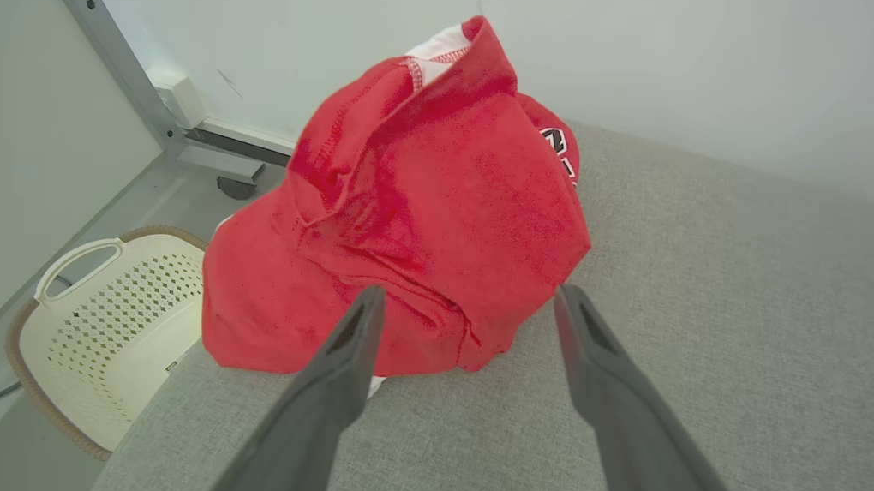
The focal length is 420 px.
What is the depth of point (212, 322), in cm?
24.3
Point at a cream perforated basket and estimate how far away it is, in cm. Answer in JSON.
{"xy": [111, 320], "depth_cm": 63.5}
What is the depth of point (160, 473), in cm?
23.0
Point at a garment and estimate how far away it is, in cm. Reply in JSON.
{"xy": [428, 218], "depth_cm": 18.8}
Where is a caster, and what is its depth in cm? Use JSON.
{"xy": [236, 186], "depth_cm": 88.8}
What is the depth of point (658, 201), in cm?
34.2
